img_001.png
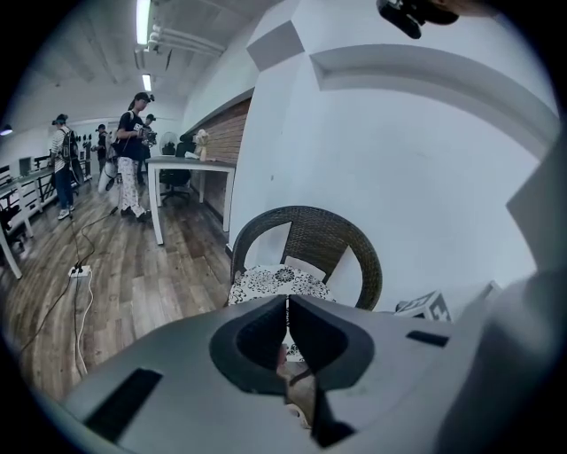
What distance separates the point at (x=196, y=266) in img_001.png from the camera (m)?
0.941 m.
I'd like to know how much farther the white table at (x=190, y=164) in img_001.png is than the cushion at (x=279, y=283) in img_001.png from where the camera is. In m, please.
0.414 m.
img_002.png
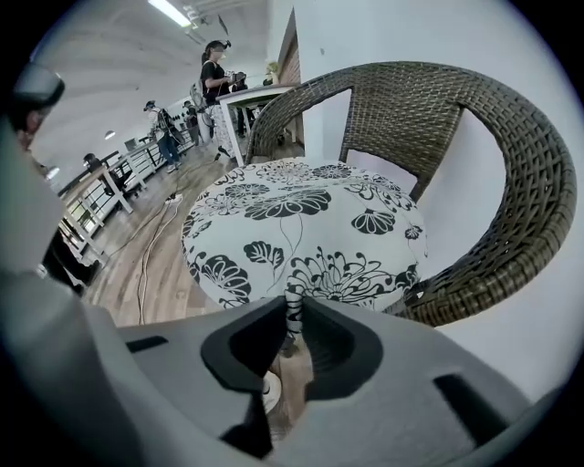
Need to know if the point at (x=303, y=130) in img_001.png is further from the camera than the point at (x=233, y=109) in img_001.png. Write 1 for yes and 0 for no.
0
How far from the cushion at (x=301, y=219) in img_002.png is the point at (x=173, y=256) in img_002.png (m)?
0.919 m.
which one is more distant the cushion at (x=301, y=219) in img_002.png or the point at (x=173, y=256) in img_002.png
The point at (x=173, y=256) in img_002.png.
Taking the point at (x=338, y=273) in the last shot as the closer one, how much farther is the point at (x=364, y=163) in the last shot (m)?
0.211 m.
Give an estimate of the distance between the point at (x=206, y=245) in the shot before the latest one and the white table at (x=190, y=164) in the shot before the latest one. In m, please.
0.768 m.
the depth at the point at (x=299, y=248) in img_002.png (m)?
0.130 m.
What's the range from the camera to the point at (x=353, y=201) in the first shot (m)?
0.576 m.
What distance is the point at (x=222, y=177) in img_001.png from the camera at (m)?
1.533 m.
